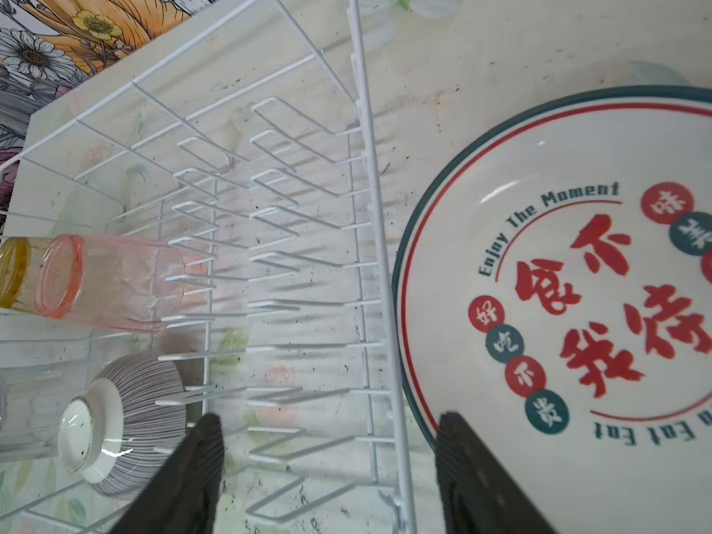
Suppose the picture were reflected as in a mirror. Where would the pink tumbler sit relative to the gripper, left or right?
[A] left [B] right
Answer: [B]
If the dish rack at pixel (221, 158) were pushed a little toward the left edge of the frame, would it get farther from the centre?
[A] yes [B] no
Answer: [A]
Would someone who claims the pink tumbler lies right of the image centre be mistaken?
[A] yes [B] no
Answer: [A]
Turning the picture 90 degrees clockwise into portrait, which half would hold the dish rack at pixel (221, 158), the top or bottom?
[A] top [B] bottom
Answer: [A]
